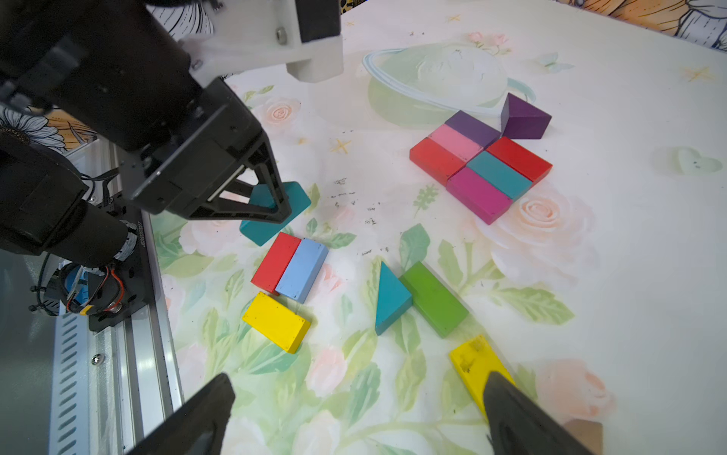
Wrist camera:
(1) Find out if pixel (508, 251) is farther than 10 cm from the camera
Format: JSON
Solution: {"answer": true}
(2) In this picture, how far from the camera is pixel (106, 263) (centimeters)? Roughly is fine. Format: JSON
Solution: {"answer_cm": 30}
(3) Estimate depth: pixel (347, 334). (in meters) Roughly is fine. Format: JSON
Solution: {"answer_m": 0.23}
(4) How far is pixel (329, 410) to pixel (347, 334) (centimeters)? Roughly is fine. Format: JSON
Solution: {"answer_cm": 6}
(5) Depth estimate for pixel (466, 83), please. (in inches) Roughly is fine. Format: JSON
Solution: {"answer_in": 14}
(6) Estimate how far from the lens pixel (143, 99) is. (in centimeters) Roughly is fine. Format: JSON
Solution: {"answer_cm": 12}
